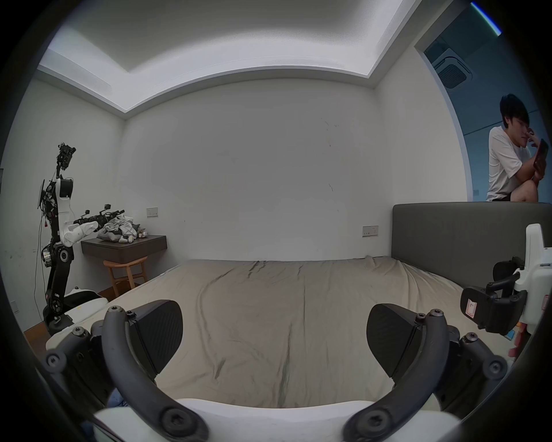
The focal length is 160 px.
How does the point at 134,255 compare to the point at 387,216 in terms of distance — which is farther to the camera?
the point at 387,216

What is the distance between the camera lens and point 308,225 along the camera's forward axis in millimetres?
1372

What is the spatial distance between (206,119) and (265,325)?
1.742 m

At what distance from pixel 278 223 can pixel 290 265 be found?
36.0cm

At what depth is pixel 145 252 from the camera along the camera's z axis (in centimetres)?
111.1

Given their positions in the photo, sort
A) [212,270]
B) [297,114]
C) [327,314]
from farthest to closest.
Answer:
[297,114], [212,270], [327,314]

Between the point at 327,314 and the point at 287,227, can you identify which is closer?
the point at 327,314

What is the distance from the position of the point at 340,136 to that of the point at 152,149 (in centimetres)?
195.9

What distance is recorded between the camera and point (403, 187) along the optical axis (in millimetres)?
1179

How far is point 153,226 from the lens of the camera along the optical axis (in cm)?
141.8

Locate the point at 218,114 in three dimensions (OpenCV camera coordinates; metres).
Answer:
(-0.565, -1.049, 1.320)

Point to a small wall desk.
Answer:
[124, 247]

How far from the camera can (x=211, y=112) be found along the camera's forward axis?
1.319 metres

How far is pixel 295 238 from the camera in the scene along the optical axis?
1382 millimetres

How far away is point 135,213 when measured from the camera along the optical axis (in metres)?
1.413

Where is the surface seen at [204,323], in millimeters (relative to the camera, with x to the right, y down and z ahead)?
(-295, 418, 549)

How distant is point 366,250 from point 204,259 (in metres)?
1.515

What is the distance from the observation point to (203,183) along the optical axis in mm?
1371
